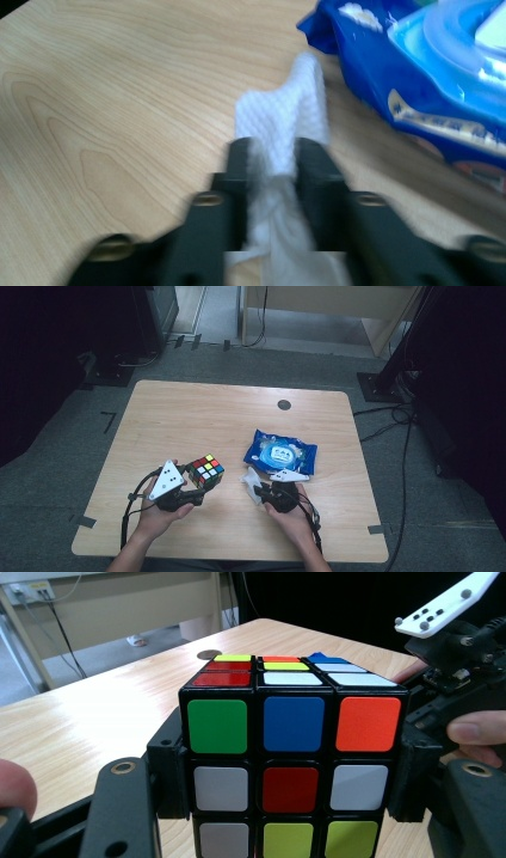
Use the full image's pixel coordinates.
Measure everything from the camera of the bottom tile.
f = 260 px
Between point column 320, row 715 and point column 189, row 657, the nearer to the camera turns out to be point column 320, row 715.
From the lens, point column 345, row 685 is about 6.9 cm away.
Measured in 3D, the distance from the cube near column 291, row 751 to point column 345, row 685 is 2.3 cm.
